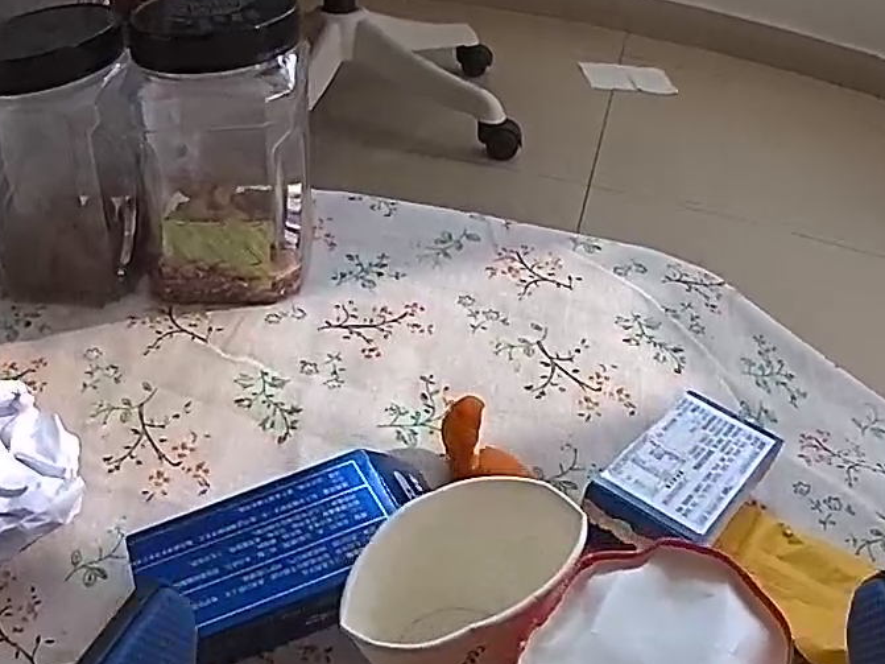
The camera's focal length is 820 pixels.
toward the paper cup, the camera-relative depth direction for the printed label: closer
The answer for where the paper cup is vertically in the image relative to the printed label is down.
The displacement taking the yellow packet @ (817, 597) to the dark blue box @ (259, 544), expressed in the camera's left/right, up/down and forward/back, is 224 mm left, 34 mm up and 42 mm back.
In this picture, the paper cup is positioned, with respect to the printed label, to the left.
